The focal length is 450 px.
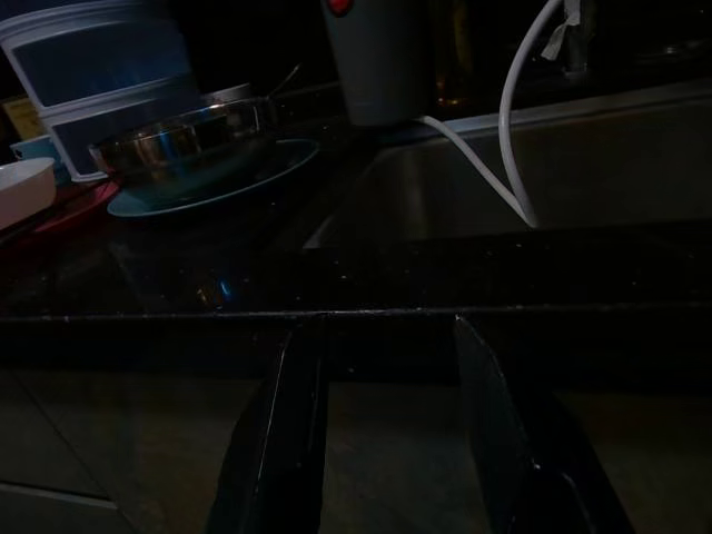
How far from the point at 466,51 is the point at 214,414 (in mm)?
543

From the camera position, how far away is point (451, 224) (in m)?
0.649

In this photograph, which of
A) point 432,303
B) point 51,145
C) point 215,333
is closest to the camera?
point 432,303

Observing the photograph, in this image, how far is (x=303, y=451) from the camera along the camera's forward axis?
6.9 cm

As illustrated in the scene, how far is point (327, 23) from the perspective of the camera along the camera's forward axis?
0.573 meters

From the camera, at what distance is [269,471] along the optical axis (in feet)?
0.212

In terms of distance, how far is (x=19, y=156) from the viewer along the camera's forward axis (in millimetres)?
780

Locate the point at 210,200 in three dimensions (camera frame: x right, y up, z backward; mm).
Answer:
(-119, 49, -376)

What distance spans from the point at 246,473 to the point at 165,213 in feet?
1.152

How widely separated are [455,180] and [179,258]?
1.385 ft

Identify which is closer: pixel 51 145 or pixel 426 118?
pixel 426 118

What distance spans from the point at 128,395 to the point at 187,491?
11.6 centimetres

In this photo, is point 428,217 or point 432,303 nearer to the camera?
point 432,303

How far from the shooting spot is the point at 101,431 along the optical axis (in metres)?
0.363

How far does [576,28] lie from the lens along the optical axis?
538 mm

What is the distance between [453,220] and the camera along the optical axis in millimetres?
647

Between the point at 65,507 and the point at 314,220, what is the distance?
41.3 centimetres

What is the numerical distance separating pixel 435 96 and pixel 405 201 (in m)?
0.157

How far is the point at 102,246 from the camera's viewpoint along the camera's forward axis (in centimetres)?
36.9

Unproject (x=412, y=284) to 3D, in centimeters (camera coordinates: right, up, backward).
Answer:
(2.8, -1.2, -21.0)

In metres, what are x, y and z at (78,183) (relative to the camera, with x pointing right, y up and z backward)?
(-0.427, 0.118, -0.697)

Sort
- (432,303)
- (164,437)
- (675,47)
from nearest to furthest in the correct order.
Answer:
1. (432,303)
2. (164,437)
3. (675,47)
